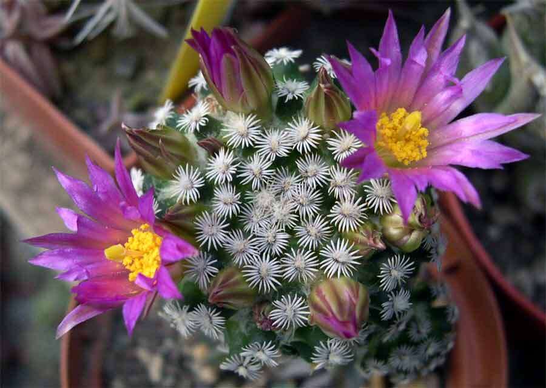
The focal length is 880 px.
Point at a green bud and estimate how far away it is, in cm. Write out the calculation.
Location: (161, 149)
Edge pixels: (127, 138), (195, 161)
Apparent size = √((195 - 127)² + (161 - 138)²) = 72 px
Actual size ≈ 1.2 cm
Distance from the camera = focal length × actual size / apparent size = 880 × 1.2 / 72 = 14.7 cm
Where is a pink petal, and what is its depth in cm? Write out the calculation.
Location: (478, 127)
Edge pixels: (428, 138), (539, 115)
Apparent size = √((539 - 428)² + (138 - 115)²) = 113 px
Actual size ≈ 1.7 cm
Distance from the camera = focal length × actual size / apparent size = 880 × 1.7 / 113 = 13.2 cm
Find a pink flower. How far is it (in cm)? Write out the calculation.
Location: (423, 115)
Edge pixels: (350, 44), (479, 206)
Apparent size = √((479 - 350)² + (206 - 44)²) = 207 px
Actual size ≈ 3.2 cm
Distance from the camera = focal length × actual size / apparent size = 880 × 3.2 / 207 = 13.6 cm
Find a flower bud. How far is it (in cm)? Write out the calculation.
Location: (234, 71)
Edge pixels: (201, 30), (269, 114)
Apparent size = √((269 - 201)² + (114 - 30)²) = 108 px
Actual size ≈ 1.7 cm
Distance from the camera = focal length × actual size / apparent size = 880 × 1.7 / 108 = 13.9 cm
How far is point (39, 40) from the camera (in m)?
0.208
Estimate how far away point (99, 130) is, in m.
0.210
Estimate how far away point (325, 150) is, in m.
0.142
